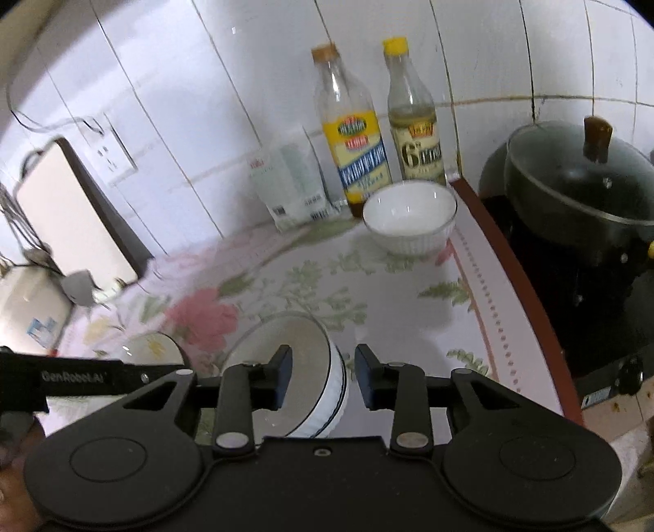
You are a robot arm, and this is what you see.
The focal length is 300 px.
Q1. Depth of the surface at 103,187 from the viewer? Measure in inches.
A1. About 18.7 inches.

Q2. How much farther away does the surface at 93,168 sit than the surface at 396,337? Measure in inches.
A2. 4.9 inches behind.

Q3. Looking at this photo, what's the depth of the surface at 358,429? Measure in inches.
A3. Depth: 10.2 inches.

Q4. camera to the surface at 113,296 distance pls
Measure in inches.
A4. 22.8 inches.

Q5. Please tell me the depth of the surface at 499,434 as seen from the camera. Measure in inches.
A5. Roughly 2.1 inches from the viewpoint.

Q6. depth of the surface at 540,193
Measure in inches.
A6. The depth is 9.9 inches.

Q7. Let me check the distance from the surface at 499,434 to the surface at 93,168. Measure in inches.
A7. I get 26.3 inches.

